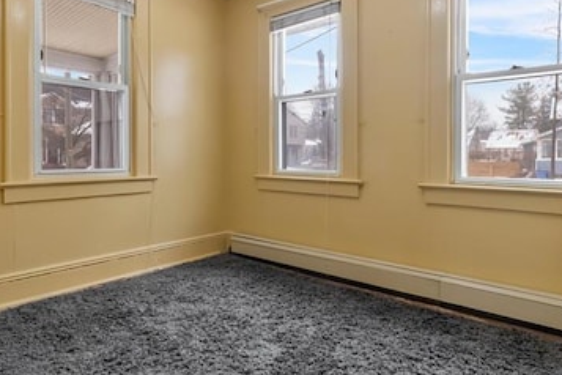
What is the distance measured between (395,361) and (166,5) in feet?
10.7

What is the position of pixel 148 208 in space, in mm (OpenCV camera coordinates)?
(-1135, 172, 3520)

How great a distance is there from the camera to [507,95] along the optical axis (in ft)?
8.26

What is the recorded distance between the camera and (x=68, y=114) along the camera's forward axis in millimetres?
3032

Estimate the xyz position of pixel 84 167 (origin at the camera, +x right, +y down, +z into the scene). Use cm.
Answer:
(-153, -16, 316)

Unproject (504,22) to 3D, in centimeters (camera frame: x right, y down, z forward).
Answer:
(141, -104, 249)

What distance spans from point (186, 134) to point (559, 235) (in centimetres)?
297

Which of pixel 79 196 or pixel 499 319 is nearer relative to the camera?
pixel 499 319

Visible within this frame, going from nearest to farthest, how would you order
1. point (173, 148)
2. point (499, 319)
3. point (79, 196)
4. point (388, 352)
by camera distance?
point (388, 352)
point (499, 319)
point (79, 196)
point (173, 148)

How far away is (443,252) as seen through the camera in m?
2.76

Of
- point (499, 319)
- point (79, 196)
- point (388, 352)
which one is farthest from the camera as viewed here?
point (79, 196)

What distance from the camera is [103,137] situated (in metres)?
3.28

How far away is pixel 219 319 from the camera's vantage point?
8.35 ft

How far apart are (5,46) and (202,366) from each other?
2325mm

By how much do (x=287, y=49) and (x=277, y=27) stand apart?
0.22 meters

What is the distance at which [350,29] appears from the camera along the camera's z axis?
3111mm

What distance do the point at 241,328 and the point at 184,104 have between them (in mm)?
2188

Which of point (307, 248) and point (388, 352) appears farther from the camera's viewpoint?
point (307, 248)

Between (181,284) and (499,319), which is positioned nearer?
(499,319)

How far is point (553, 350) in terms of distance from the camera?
2112 mm

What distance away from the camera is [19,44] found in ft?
8.69

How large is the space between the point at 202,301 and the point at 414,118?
1.94m

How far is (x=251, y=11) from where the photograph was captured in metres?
3.82
